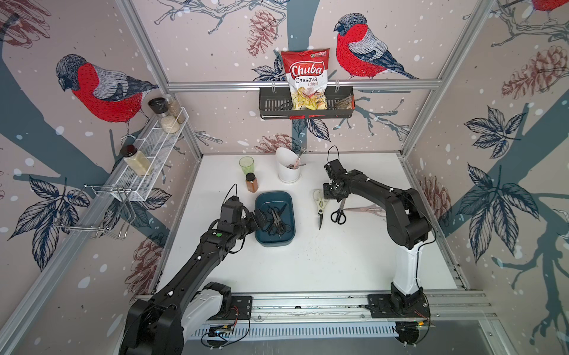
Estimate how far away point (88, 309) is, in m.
0.603
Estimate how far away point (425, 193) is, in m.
1.098
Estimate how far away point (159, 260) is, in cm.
90.9
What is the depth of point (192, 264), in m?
0.506
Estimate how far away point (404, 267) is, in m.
0.597
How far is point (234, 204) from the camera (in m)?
0.673
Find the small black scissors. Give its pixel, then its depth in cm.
(281, 227), 92.4 cm
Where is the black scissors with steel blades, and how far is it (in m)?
(339, 216), 0.969 m
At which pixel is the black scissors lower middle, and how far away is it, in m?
(269, 226), 0.938 m
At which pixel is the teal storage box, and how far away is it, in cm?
(279, 229), 92.3 cm
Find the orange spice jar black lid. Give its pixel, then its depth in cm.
(252, 184), 102.4 cm
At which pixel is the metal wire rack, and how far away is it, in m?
(111, 209), 0.691 m
